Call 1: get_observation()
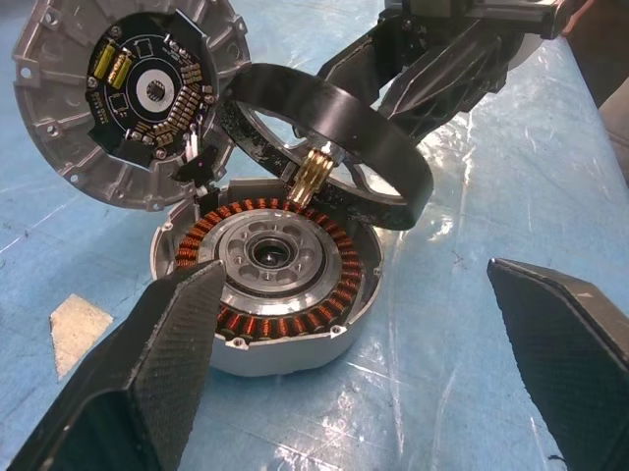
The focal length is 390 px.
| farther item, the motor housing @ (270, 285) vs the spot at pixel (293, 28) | the spot at pixel (293, 28) |
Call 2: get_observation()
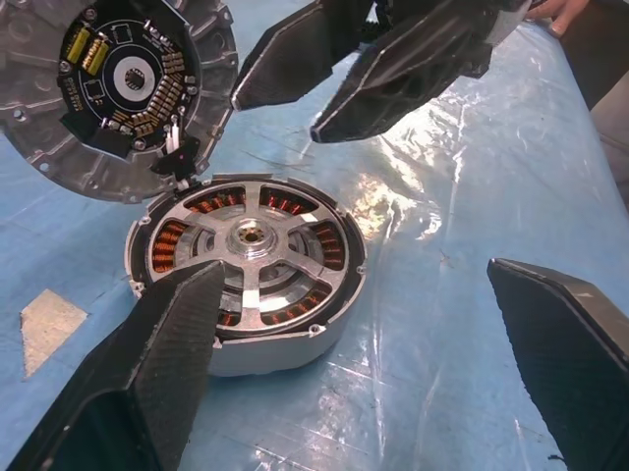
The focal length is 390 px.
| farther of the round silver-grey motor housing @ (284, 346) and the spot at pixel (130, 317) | the round silver-grey motor housing @ (284, 346) |
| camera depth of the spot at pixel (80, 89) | 5.1 inches |
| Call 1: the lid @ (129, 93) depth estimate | 5.5 inches |
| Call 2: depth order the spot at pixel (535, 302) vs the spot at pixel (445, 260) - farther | the spot at pixel (445, 260) |
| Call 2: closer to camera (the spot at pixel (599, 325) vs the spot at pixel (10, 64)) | the spot at pixel (599, 325) |
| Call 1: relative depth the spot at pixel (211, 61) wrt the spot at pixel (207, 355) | 2.6 inches |
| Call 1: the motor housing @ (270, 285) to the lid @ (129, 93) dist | 3.4 inches |
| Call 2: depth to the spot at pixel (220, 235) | 6.2 inches |
